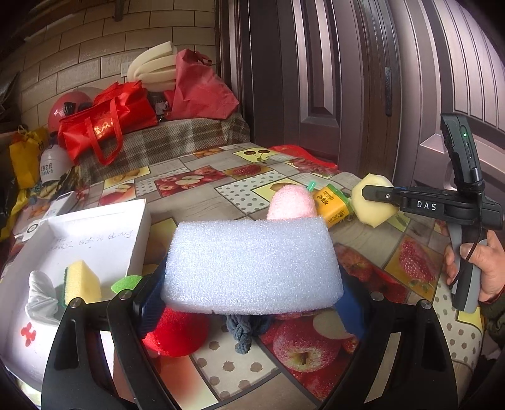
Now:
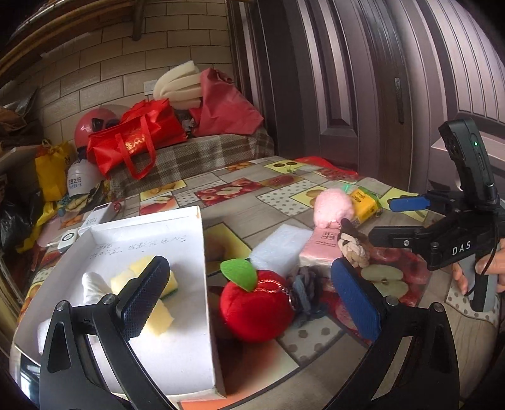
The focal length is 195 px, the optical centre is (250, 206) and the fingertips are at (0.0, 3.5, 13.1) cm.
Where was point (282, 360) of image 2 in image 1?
[200, 391]
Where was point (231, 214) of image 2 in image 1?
[182, 208]
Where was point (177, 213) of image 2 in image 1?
[123, 207]
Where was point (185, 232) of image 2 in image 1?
[131, 228]
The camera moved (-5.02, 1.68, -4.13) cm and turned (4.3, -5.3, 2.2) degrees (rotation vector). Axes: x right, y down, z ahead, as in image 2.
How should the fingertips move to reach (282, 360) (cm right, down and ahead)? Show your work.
In image 1: (200, 391)
Lens distortion: too large to triangulate
Estimated depth ≈ 12.4 cm
Right of the camera ≈ 2.7 cm
Down from the camera ≈ 12.9 cm
Offset = (right, down, depth) - fingertips = (2.7, 12.9, 12.4) - (0.0, 3.5, 13.1) = (2.7, 9.4, -0.7) cm
If I closed now, would that point be between the fingertips? no
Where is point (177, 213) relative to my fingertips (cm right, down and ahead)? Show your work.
In image 1: (123, 207)
Lens distortion: too large to triangulate
Estimated depth ≈ 33.5 cm
Right of the camera ≈ -13.2 cm
Down from the camera ≈ 1.4 cm
Offset = (right, down, depth) - fingertips = (-13.2, 1.4, 33.5) - (0.0, 3.5, 13.1) = (-13.2, -2.1, 20.4) cm
If I closed now, would that point be between the fingertips? no
